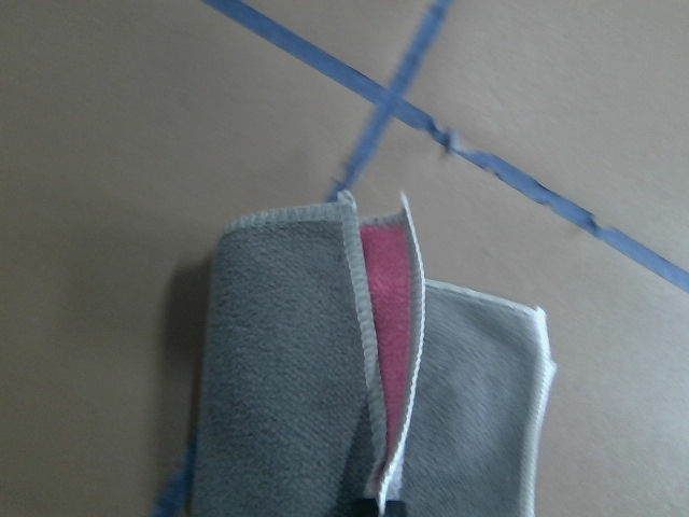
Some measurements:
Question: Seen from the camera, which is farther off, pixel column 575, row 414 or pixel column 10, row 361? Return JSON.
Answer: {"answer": "pixel column 575, row 414"}

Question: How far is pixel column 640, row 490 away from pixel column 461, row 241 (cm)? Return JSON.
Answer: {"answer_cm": 16.2}

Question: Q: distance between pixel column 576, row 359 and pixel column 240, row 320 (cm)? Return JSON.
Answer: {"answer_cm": 17.5}

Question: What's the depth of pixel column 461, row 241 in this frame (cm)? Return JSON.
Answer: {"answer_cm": 24.9}

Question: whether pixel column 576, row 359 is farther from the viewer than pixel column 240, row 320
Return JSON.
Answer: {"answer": true}

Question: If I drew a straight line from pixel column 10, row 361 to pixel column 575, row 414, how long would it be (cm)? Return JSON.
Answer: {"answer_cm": 26.0}

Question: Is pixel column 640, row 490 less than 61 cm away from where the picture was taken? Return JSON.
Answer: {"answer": true}

